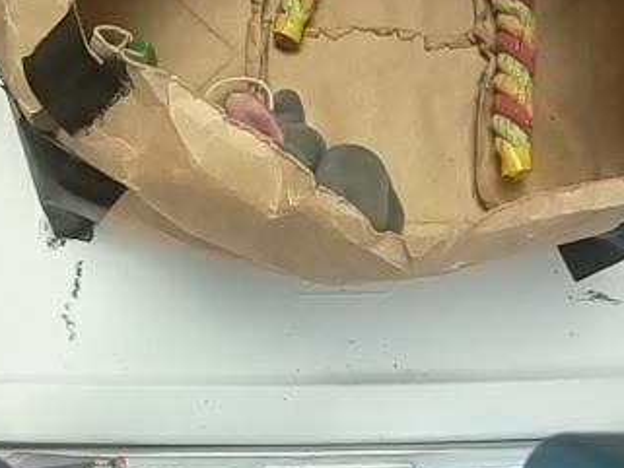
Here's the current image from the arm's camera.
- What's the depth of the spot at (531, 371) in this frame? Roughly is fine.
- 296 millimeters
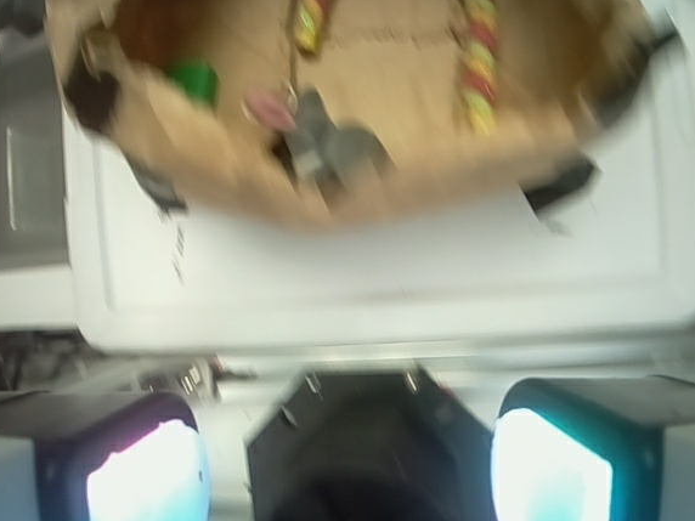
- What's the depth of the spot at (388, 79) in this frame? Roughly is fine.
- 244 millimeters
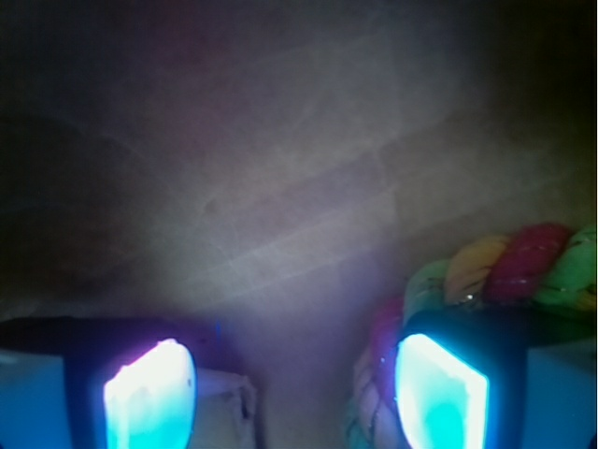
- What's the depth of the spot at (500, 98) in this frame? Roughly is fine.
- 64 millimeters
